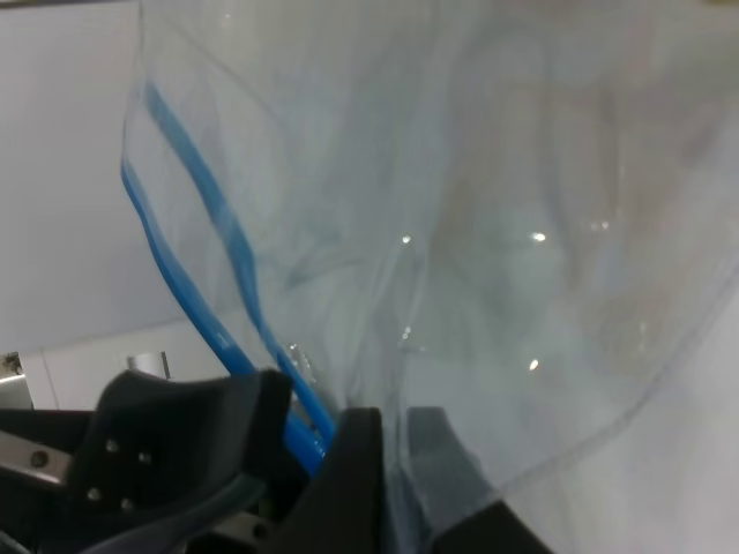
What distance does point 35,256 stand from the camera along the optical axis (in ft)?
2.903

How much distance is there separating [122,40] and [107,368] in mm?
963

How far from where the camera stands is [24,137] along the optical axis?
2.595ft

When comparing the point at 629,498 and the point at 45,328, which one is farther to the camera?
the point at 45,328

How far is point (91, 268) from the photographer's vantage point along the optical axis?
0.915 metres

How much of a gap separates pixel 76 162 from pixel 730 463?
2.588 feet

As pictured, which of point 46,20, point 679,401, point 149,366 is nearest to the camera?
point 679,401

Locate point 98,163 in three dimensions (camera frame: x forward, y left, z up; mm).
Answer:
(832, 318, 140)

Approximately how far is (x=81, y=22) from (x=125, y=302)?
0.379 metres

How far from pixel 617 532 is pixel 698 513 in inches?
1.90

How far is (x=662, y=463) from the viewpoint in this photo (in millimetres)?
234

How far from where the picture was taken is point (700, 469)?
0.214 m

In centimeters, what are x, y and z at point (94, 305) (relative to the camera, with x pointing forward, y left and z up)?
(95.1, 37.0, -3.2)

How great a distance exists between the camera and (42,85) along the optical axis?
0.762 meters

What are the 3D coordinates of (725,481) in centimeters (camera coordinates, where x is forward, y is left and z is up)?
(20.5, -10.5, -5.8)

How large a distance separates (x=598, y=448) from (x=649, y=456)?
20 millimetres

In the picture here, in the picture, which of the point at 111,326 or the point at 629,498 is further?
the point at 111,326

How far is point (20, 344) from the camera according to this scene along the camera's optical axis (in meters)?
0.957

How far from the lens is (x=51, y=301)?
931 mm

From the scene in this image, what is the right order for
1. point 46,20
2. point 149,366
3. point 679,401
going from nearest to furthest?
point 679,401
point 46,20
point 149,366

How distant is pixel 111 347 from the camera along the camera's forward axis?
59.70 inches

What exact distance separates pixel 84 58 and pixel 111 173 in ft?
0.461

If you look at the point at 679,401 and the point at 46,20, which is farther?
the point at 46,20
